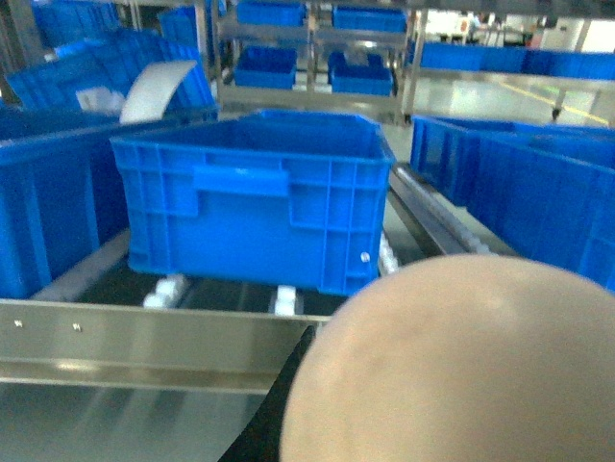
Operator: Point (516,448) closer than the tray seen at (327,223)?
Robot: yes
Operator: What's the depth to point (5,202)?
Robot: about 35.9 cm
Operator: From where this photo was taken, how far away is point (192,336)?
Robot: about 38.4 cm
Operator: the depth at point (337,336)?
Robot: about 8.6 cm
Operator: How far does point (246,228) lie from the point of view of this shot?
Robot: about 43.9 cm
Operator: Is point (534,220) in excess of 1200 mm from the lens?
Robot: no
